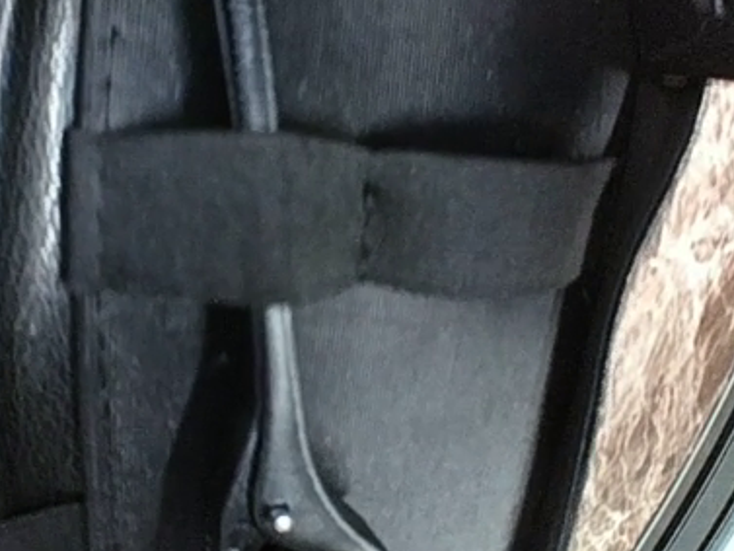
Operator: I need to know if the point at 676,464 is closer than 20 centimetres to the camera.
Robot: yep
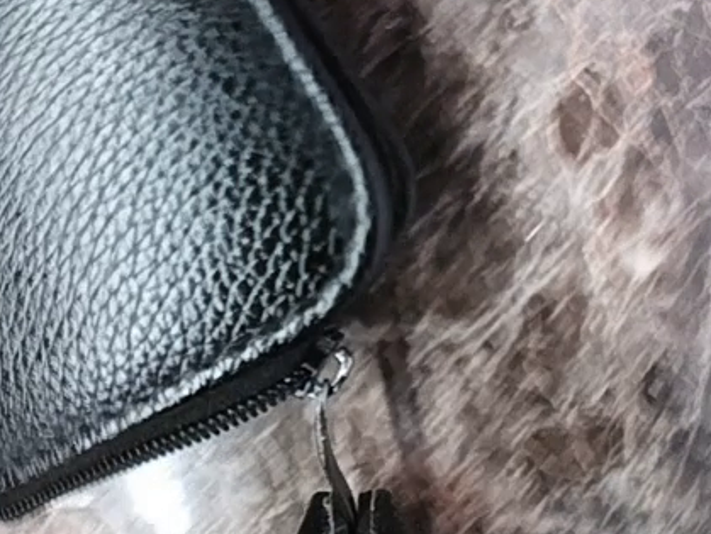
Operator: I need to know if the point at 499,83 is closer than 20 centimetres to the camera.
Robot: yep
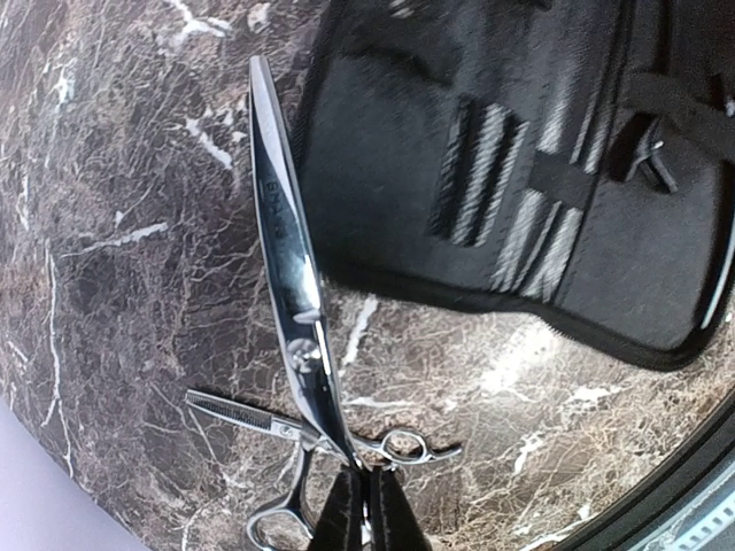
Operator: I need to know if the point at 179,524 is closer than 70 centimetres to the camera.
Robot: yep
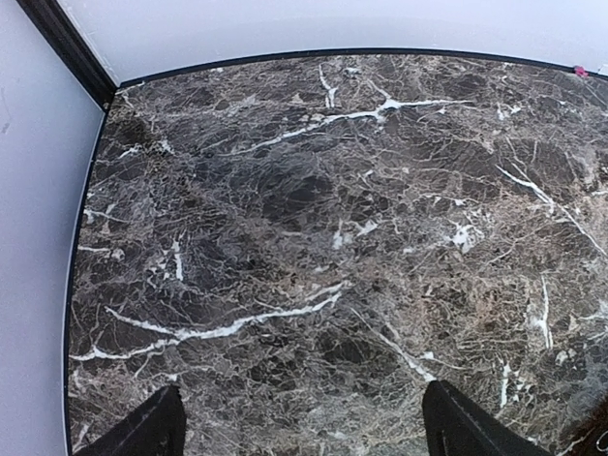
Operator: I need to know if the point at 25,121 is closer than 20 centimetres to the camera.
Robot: nope
